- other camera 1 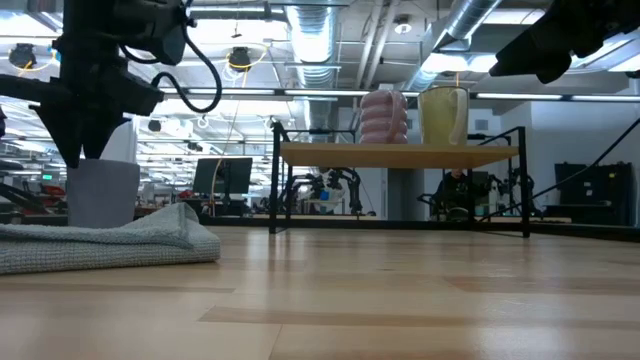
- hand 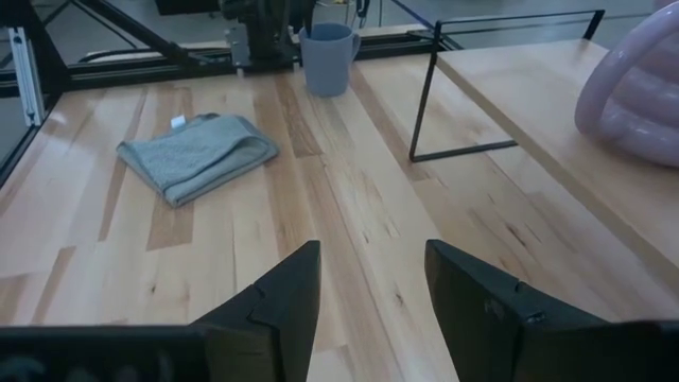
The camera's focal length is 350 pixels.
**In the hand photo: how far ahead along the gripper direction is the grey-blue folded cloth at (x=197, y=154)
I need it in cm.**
35.1 centimetres along the approach axis.

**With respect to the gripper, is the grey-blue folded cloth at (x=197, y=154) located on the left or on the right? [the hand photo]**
Left, as far as I can tell.

